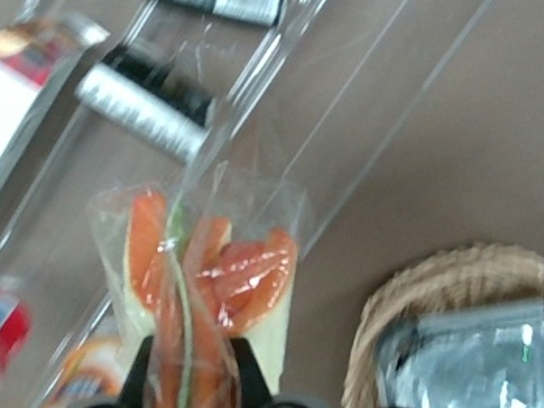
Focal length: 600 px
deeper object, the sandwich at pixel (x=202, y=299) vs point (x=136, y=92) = point (x=136, y=92)
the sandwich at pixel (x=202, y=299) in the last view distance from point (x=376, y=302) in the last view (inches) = 14.5
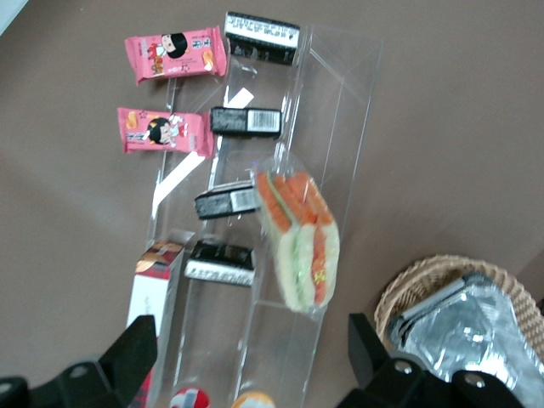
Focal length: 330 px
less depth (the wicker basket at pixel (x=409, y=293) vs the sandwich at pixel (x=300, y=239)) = sandwich
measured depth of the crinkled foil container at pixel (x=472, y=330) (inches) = 18.3
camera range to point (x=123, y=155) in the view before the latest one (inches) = 18.8
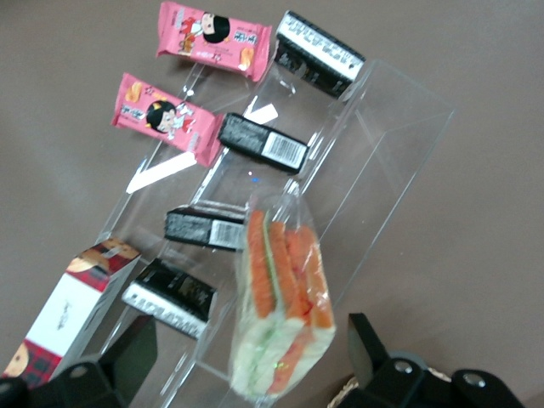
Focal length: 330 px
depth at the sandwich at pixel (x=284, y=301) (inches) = 6.7
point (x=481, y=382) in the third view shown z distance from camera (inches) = 3.4
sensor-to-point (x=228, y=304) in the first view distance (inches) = 6.3
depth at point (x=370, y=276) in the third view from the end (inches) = 20.5
